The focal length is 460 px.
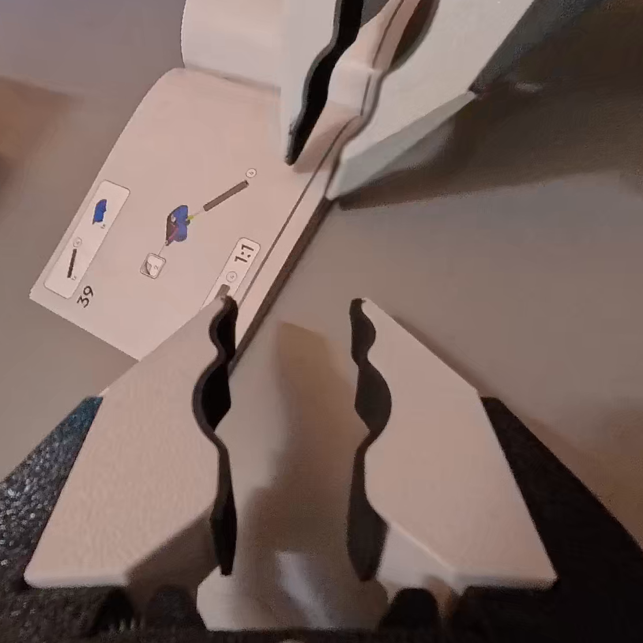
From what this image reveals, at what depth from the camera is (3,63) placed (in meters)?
0.270

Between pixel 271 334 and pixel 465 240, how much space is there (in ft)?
0.267

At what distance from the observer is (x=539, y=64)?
0.677 ft

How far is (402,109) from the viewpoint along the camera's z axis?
14.7 cm

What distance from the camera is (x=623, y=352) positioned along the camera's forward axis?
15.6cm

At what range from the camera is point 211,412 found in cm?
10.0

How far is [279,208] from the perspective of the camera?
0.641 feet

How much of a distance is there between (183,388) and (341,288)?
97 mm

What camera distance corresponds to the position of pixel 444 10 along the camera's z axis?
130 mm

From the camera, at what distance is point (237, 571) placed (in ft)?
0.479

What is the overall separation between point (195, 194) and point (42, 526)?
0.539ft

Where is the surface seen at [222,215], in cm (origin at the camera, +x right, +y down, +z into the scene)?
(-4.3, -4.4, 19.8)

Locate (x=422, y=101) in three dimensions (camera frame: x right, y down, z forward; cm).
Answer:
(2.9, -6.4, 14.4)

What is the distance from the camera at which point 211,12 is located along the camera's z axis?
21.6cm

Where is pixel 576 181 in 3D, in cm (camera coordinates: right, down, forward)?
(9.4, -5.1, 18.3)
